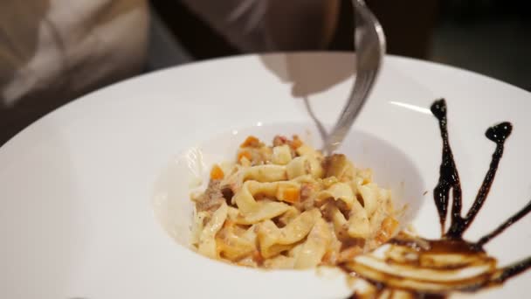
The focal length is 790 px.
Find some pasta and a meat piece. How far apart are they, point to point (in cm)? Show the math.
Pasta: at (291, 209), depth ≈ 45.3 cm
Meat piece: at (210, 198), depth ≈ 46.5 cm
Gap in the image plane ≈ 4.7 cm
Depth gap = 46.5 − 45.3 = 1.2 cm
Distance = √(gap in the image plane² + depth gap²) = √(4.7² + 1.2²) = 4.9 cm
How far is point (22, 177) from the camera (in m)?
0.430
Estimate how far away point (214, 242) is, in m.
0.429
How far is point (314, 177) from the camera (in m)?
0.471
